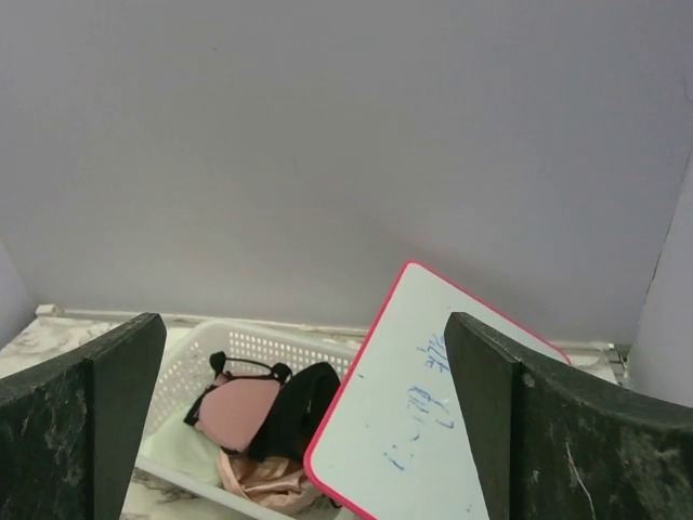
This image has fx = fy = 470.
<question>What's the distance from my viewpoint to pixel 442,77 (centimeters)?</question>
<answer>approximately 63.2 cm</answer>
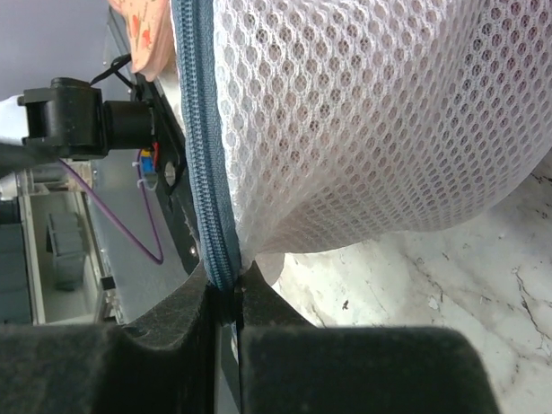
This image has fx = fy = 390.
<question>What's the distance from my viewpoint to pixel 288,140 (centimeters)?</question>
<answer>approximately 10.0 cm</answer>
